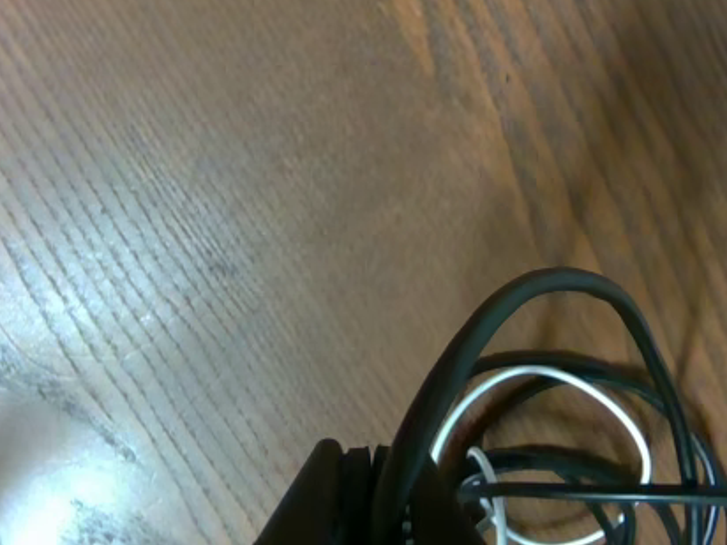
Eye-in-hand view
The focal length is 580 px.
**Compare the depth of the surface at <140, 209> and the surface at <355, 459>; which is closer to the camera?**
the surface at <355, 459>

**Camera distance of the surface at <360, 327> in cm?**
about 23.0 cm

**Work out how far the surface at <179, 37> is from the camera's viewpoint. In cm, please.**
about 21.3 cm

